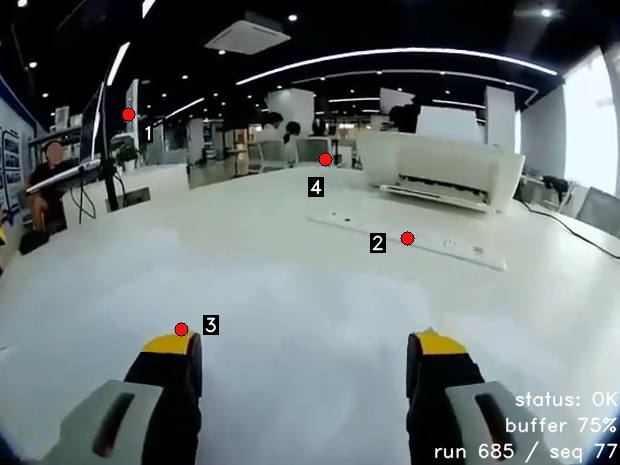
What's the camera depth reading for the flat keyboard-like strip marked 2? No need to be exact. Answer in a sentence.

The depth of the flat keyboard-like strip marked 2 is 0.29 metres.

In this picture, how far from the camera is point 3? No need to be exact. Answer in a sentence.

From where the picture was taken, point 3 is about 0.14 metres away.

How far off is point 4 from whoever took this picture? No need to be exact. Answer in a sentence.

The range from the camera to point 4 is 2.52 metres.

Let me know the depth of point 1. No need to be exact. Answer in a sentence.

From the lens, point 1 is about 2.39 metres away.

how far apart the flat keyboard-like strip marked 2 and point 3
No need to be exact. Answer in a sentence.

Measured point to point, the flat keyboard-like strip marked 2 and point 3 are 0.27 metres apart.

